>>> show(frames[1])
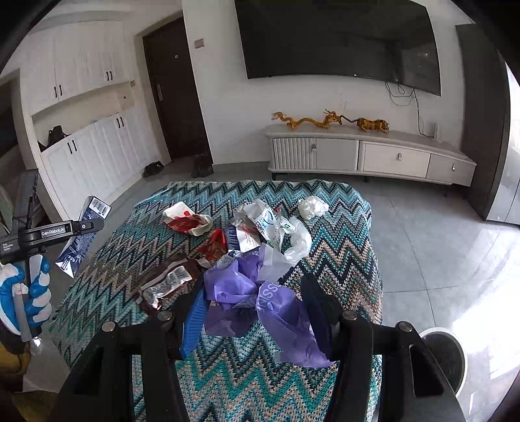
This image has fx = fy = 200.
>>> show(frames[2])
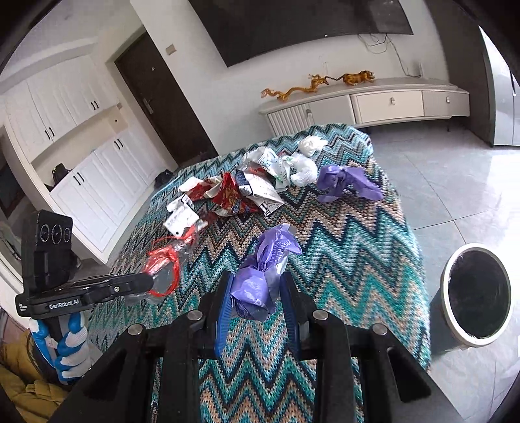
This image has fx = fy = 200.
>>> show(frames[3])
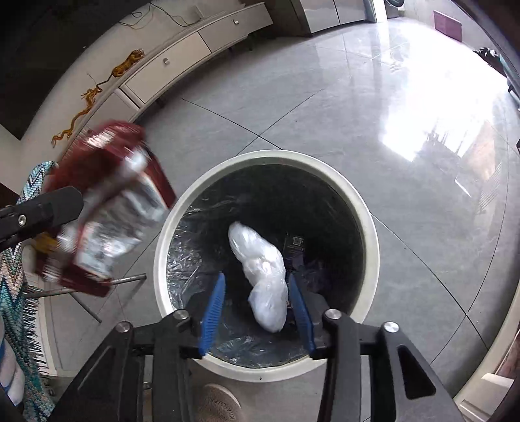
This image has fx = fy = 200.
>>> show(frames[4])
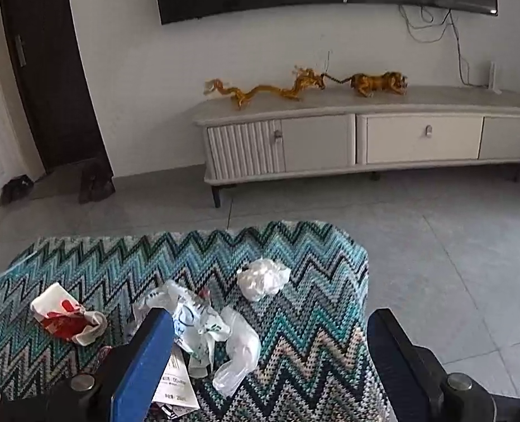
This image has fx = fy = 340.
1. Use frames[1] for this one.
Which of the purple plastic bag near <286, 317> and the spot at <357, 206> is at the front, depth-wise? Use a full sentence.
Of the purple plastic bag near <286, 317> and the spot at <357, 206>, the camera is closer to the purple plastic bag near <286, 317>.
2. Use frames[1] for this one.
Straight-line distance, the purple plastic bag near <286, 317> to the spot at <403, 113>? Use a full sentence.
A string stretched from the purple plastic bag near <286, 317> to the spot at <403, 113> would measure 5.8ft.
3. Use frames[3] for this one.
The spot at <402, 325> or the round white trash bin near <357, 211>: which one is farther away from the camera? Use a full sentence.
When the spot at <402, 325> and the round white trash bin near <357, 211> are compared by camera distance, the farther is the spot at <402, 325>.
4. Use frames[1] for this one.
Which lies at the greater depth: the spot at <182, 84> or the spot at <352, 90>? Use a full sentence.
Between the spot at <182, 84> and the spot at <352, 90>, the more distant from the lens is the spot at <182, 84>.
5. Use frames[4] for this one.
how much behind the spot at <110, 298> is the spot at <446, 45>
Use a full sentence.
Measured from the camera, the spot at <446, 45> sits behind the spot at <110, 298> by 3.0ft.
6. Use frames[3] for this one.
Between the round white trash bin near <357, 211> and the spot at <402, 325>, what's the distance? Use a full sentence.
As the crow flies, the round white trash bin near <357, 211> to the spot at <402, 325> is 1.1ft.
